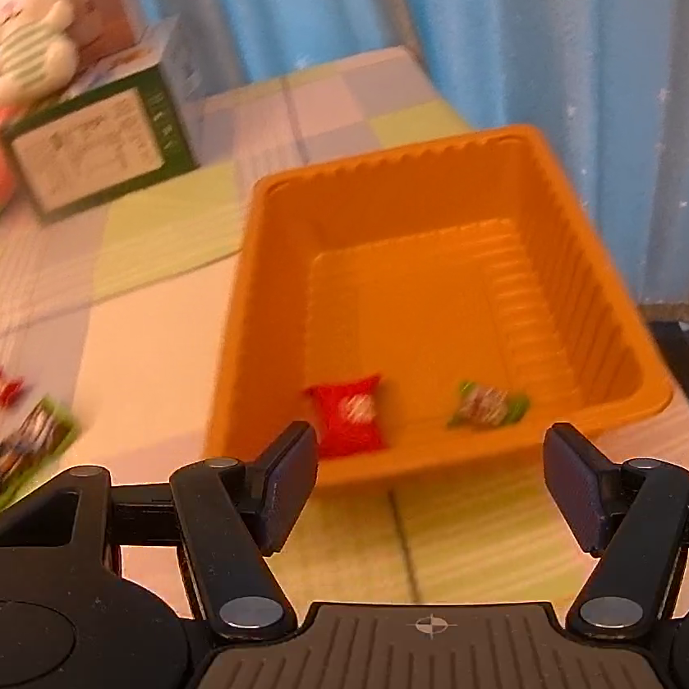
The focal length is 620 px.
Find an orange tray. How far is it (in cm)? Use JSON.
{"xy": [429, 266], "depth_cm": 44.4}
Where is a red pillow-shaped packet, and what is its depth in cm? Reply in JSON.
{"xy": [347, 407], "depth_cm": 32.6}
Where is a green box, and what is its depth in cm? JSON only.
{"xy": [114, 136], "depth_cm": 56.7}
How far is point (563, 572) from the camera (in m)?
0.263
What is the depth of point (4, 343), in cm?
45.4
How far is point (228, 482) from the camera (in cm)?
9.2
